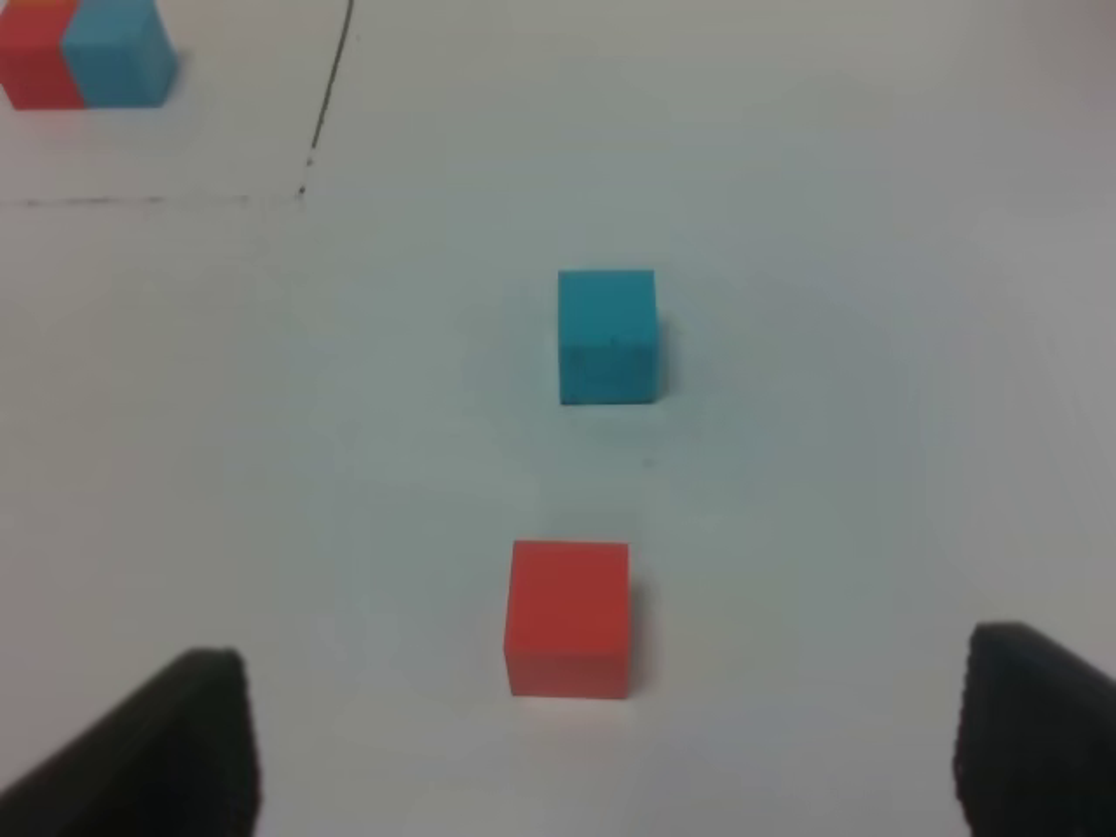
When painting this scene from back to front, would the red block at 567,632 be painted before the teal-blue block at 117,51?

No

Horizontally in the camera view, the space between the small matte teal-blue cube at 605,306 and the teal-blue block at 117,51 lies on which side of the small matte teal-blue cube at 605,306, left or right?

Left

Moving straight at a fixed speed, which of the red block at 567,632 or the teal-blue block at 117,51 would take the camera fewer seconds to touch?

The red block

If a pointer landed on the teal-blue block at 117,51 when it was meant for the small matte teal-blue cube at 605,306, which direction would correct it, left or right?

Right

Rejecting the object shown higher in the frame, which of the teal-blue block at 117,51 or the small matte teal-blue cube at 605,306 would be chosen?

The small matte teal-blue cube

